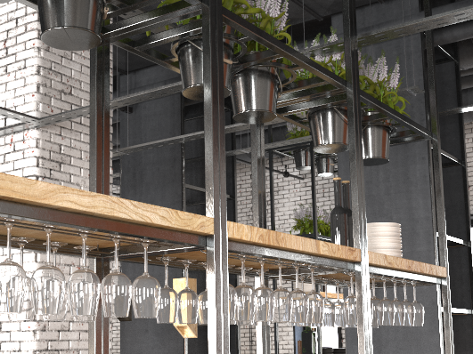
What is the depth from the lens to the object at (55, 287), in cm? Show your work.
Opposite edges: (51, 243), (58, 320)
Physical size across the view ~ 26.5 cm
Size in pixels = sqrt((58 - 51)**2 + (320 - 243)**2) = 77 px
Focal length ~ 790 px
Distance = focal length * physical size / size in pixels = 790 * 26.5 / 77 = 271.9 cm
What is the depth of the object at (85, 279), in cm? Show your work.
Opposite edges: (83, 246), (86, 320)
Physical size across the view ~ 26.8 cm
Size in pixels = sqrt((86 - 83)**2 + (320 - 246)**2) = 74 px
Distance = focal length * physical size / size in pixels = 790 * 26.8 / 74 = 286.1 cm
